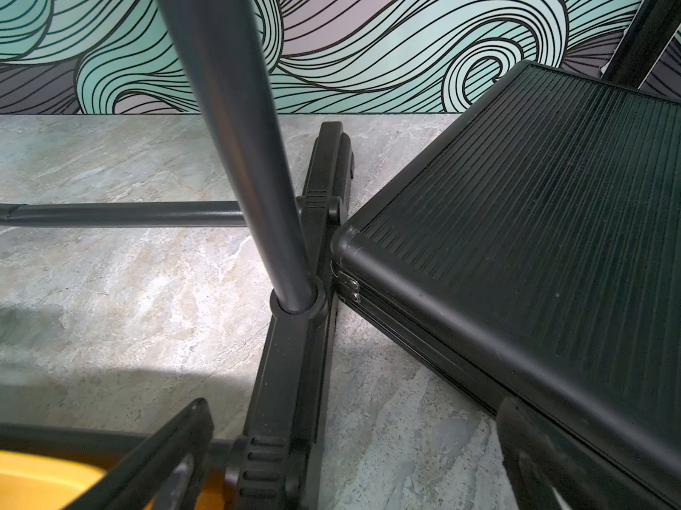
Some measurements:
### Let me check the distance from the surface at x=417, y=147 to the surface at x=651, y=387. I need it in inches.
Around 10.9 inches, point to point.

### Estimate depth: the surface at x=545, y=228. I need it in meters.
About 0.164 meters from the camera.

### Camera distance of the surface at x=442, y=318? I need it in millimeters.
I'd say 135 millimeters.

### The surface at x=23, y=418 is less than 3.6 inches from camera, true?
No.

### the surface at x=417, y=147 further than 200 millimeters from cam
Yes.

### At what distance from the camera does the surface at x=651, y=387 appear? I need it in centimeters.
I'd say 11.2 centimeters.

